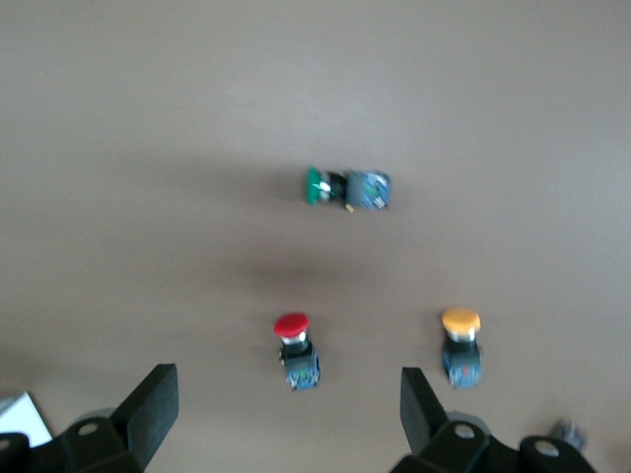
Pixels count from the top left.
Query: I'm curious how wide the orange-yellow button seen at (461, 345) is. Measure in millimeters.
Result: ~39 mm
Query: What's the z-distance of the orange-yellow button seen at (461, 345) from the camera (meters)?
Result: ~0.416 m
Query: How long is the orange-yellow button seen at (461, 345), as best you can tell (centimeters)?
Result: ~8.7 cm
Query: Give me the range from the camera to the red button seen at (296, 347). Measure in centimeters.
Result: ~40.6 cm
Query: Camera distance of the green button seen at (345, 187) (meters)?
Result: ~0.370 m
